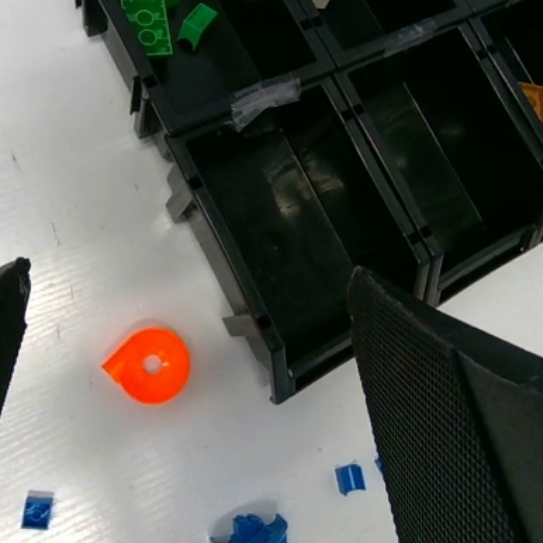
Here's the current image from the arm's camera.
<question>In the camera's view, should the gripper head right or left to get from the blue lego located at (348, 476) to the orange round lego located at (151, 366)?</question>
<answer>Left.</answer>
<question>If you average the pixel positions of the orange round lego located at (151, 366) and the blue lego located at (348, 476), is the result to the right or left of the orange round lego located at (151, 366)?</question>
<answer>Right.</answer>
